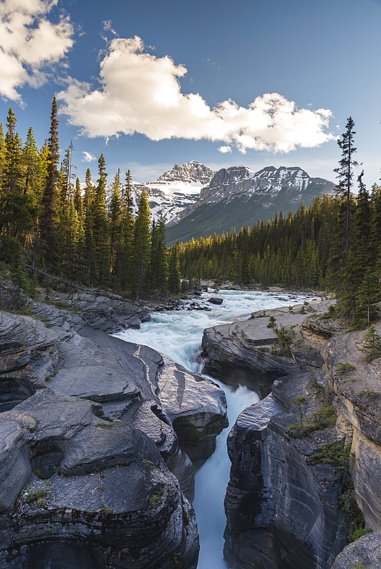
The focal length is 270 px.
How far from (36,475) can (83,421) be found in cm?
162

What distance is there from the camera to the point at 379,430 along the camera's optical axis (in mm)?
6480

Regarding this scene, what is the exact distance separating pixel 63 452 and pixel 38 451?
1.87 ft

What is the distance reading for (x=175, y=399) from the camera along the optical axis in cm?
1242

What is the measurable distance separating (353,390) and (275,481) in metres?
4.31

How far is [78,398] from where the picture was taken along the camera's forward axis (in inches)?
390

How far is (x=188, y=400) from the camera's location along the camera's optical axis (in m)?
12.4

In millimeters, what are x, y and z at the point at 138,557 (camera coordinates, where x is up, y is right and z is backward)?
(-5398, -1036, -5301)

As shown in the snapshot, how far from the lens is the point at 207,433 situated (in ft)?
38.0

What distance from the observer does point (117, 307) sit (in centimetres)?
2881

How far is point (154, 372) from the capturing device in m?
14.6

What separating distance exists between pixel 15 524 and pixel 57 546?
3.15ft

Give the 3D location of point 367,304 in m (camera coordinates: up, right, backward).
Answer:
(-0.91, 7.95, -12.08)

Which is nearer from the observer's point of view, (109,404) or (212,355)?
(109,404)

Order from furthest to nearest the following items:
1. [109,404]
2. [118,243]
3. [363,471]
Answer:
1. [118,243]
2. [109,404]
3. [363,471]

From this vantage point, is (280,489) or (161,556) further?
(280,489)

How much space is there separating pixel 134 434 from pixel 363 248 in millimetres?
16881

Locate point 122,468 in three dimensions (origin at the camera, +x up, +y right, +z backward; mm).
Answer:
(-4409, -1641, -6438)

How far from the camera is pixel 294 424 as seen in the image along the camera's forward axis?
29.5ft

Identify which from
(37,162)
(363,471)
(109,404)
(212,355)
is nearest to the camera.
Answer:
(363,471)

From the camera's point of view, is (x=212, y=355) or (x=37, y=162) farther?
(x=37, y=162)

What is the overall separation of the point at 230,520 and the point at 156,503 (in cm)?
584

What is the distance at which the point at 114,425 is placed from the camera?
7.99 meters
